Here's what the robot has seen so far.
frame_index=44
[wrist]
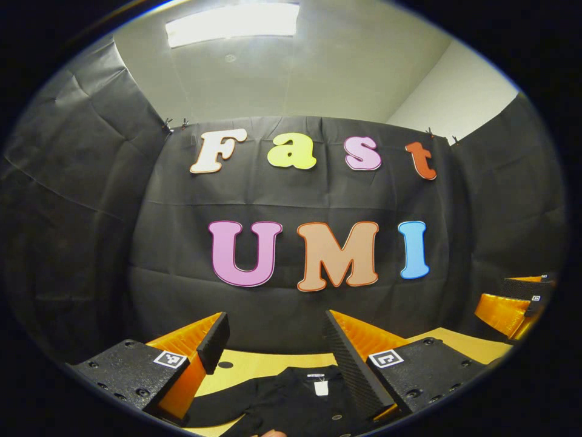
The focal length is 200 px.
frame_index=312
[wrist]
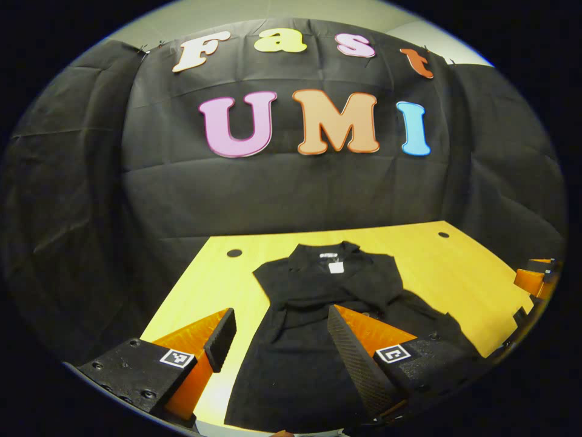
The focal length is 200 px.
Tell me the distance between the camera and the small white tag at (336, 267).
45.8 centimeters.

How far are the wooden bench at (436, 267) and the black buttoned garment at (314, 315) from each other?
42.4 centimeters.

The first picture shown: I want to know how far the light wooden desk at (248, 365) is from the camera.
45.4 centimeters.

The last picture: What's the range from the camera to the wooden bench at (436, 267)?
44.5 centimeters.

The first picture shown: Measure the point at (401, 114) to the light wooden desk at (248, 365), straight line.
259.2 centimeters.

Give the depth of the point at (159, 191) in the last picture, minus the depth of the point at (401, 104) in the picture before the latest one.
-87.5 centimeters.

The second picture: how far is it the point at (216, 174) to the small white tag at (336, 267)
55.9 centimeters.

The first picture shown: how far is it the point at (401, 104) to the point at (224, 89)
201.0 centimeters.

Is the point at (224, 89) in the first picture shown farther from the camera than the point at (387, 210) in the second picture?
Yes.

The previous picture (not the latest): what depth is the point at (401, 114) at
158.4 centimeters.

